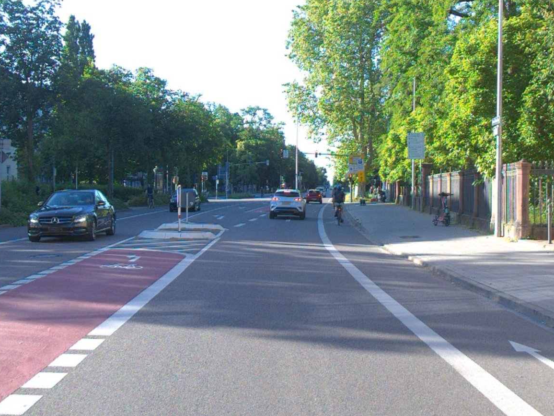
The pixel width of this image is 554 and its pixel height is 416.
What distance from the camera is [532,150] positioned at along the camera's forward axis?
24845 mm

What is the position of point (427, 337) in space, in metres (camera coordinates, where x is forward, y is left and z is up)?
(7.93, -1.53, -1.25)

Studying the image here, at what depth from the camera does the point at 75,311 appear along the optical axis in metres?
9.15

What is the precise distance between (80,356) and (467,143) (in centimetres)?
2076

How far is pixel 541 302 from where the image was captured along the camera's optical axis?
9987 mm

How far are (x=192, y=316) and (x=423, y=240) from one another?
14.4 m

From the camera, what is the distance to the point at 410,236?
24302mm

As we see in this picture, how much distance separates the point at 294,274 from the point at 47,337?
21.8 ft

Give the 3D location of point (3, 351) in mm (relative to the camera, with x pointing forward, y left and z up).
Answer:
(6982, 2478, -1236)

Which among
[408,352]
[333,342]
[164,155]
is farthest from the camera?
[164,155]

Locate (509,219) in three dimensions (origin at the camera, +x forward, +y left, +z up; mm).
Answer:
(22658, -6745, -311)

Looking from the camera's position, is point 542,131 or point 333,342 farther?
point 542,131

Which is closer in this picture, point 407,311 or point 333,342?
point 333,342

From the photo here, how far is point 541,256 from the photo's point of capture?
1606 centimetres

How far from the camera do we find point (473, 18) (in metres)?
30.3

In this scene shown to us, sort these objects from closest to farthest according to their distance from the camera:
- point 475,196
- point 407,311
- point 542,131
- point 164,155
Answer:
point 407,311
point 542,131
point 475,196
point 164,155

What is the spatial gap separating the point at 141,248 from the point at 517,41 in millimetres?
13517

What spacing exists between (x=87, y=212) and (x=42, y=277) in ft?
32.0

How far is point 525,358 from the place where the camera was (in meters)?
6.99

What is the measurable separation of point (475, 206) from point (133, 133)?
30789 mm

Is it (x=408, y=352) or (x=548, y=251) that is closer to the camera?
(x=408, y=352)

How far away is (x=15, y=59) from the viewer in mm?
35059

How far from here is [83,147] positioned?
151ft
